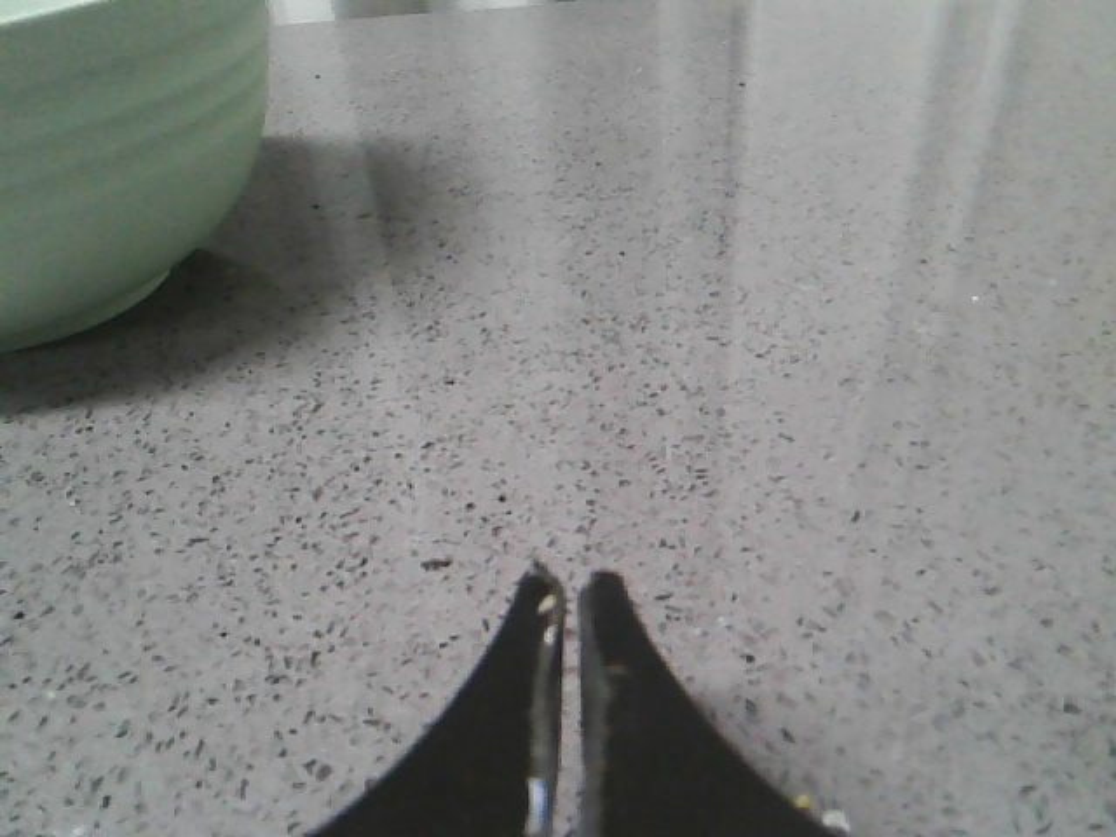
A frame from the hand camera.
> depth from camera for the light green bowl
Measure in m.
0.203
